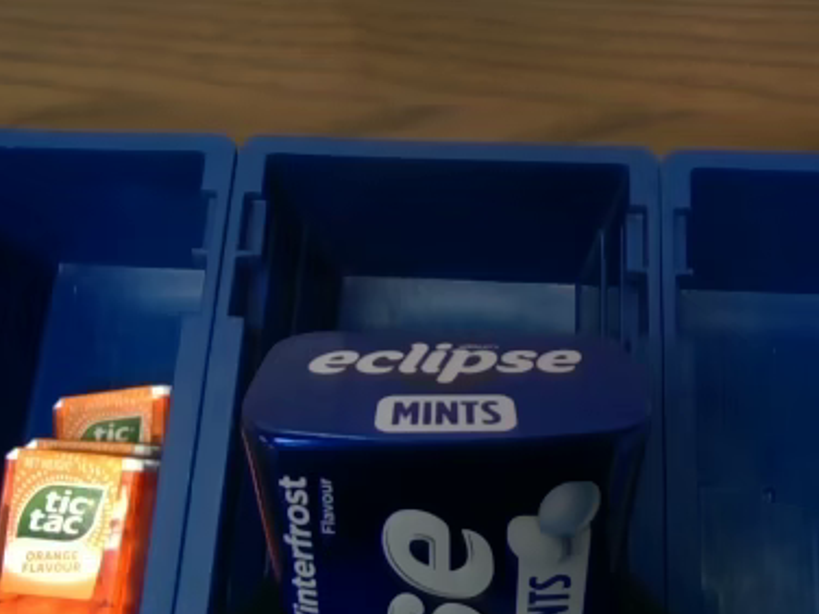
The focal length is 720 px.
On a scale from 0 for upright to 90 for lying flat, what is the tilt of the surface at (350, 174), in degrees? 6
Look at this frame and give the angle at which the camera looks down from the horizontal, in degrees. 72
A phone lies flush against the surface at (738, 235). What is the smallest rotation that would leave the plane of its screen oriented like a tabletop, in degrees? 86
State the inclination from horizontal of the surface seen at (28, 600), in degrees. 7
